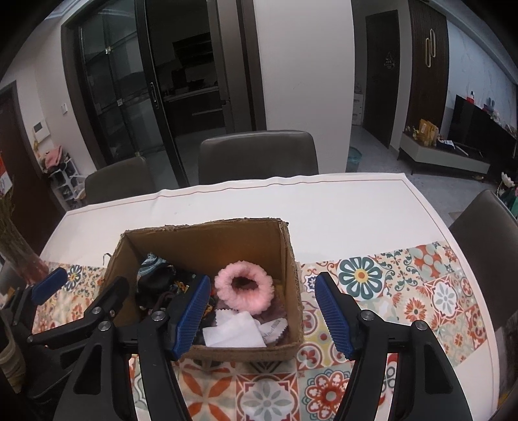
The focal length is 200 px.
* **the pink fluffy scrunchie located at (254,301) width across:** 8.5 centimeters.
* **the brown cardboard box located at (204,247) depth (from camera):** 27.0 centimeters.
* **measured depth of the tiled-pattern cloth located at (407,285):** 29.8 centimeters.
